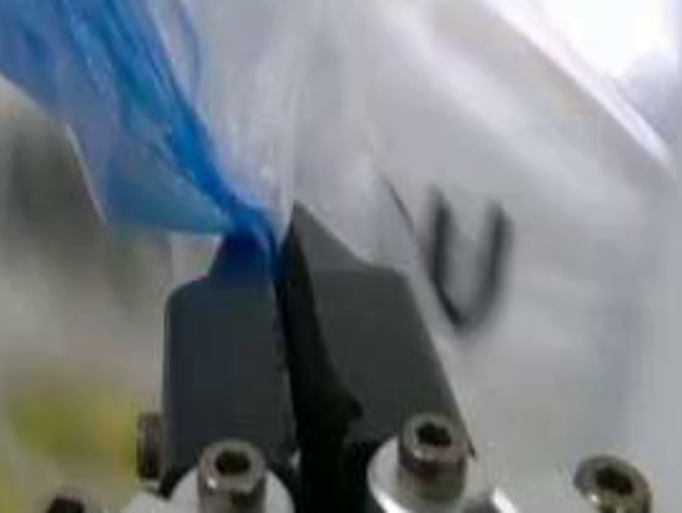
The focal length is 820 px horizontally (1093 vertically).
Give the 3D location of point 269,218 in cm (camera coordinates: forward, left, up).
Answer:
(13.2, 1.2, 0.4)

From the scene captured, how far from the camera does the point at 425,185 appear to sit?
258mm

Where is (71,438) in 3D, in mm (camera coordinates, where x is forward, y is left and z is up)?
(284, 97, -50)

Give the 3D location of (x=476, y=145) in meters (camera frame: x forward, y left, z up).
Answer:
(0.252, -0.038, 0.024)

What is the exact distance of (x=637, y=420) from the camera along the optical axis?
0.283 m

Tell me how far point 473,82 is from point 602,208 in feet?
0.145

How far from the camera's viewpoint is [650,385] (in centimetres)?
28.2

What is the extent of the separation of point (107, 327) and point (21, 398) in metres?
0.041

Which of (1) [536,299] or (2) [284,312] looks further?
(1) [536,299]

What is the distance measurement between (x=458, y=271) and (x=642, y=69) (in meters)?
0.064

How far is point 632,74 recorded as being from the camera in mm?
241

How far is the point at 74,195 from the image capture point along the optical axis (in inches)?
10.93

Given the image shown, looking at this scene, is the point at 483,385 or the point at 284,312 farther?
the point at 483,385

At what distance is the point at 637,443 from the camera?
28.3 cm

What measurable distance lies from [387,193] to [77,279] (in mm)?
110

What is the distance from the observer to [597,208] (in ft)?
0.802

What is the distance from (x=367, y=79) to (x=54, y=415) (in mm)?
142

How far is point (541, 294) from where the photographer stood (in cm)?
25.1

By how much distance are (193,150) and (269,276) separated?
2.0cm

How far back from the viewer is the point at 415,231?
0.853ft
